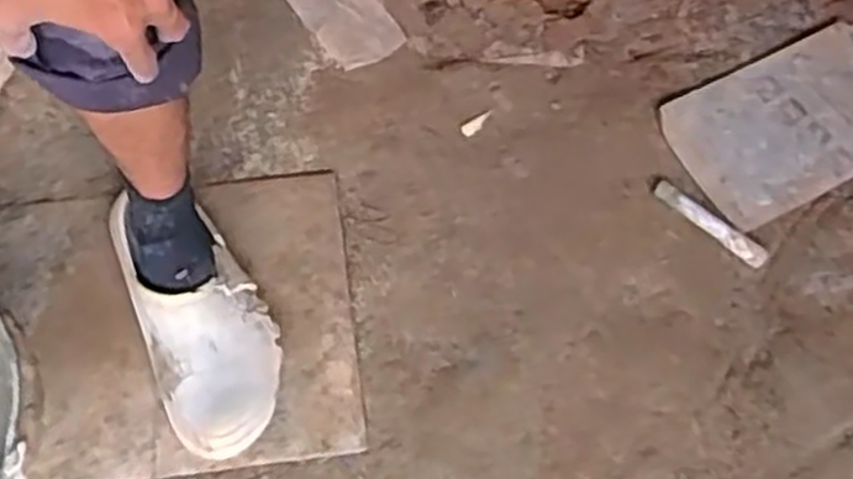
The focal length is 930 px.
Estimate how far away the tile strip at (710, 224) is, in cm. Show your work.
Edge pixels: (654, 186), (766, 263)
Real span ~ 15.2 cm
Span in the image = sqrt((766 - 654)**2 + (263 - 186)**2) = 136 px
Depth = focal length * real span / span in the image = 930 * 15.2 / 136 = 103.9 cm
